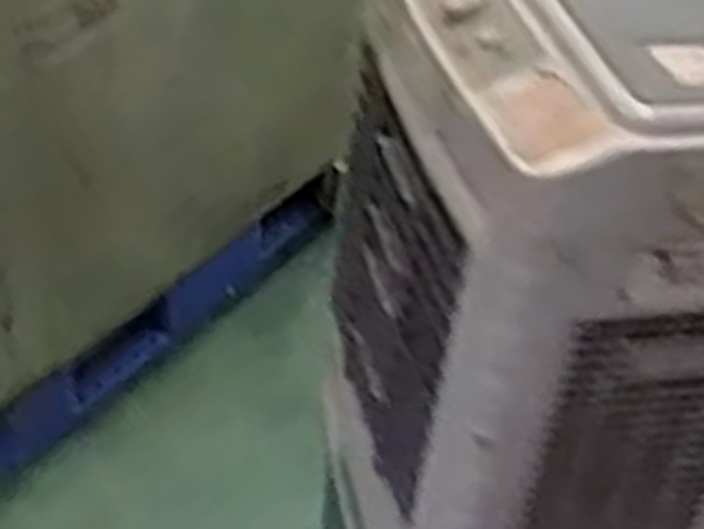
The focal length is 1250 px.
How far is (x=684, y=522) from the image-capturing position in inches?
57.96

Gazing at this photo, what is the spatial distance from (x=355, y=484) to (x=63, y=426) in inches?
30.21

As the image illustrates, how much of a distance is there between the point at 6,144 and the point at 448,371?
3.475 feet

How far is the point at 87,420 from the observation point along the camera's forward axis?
7.543ft

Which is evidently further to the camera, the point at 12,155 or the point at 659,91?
the point at 12,155

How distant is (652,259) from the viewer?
44.72 inches

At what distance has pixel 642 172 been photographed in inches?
42.31

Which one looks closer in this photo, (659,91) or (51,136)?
(659,91)

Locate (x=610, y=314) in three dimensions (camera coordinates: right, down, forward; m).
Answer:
(0.231, 0.047, 1.160)

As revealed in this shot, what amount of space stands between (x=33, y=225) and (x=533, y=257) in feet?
4.024

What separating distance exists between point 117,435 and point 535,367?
50.29 inches

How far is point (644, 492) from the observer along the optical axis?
142.2cm

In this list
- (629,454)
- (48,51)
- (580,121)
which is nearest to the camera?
(580,121)

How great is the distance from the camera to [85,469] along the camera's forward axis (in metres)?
2.281

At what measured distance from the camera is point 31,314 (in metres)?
2.130

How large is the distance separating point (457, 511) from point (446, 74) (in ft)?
1.484

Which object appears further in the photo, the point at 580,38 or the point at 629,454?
the point at 629,454

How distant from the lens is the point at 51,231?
7.090 ft

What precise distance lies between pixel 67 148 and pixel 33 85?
167mm

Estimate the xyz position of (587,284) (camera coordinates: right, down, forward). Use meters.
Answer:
(0.206, 0.019, 1.134)

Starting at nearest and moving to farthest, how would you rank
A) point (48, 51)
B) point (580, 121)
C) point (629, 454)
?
point (580, 121) → point (629, 454) → point (48, 51)

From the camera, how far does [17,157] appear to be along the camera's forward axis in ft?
6.705

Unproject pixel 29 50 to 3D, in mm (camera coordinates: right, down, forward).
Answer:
(-493, -327, 1907)
